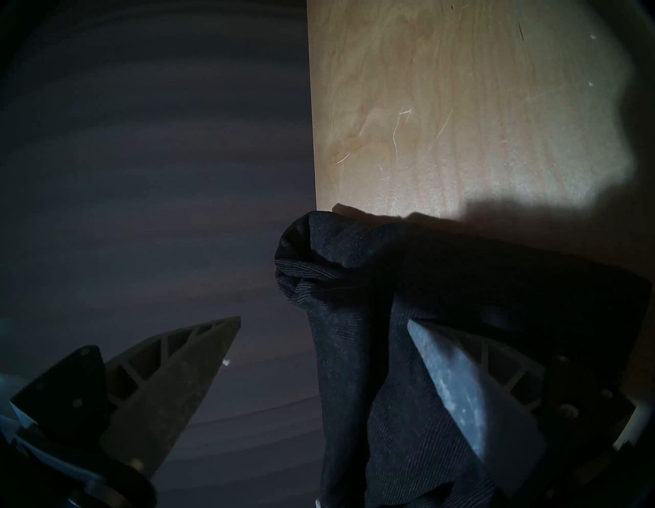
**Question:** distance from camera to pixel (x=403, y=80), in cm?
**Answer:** 15.7 centimeters

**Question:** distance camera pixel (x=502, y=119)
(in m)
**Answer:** 0.102 meters

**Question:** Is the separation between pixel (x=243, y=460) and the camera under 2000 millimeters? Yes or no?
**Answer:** Yes

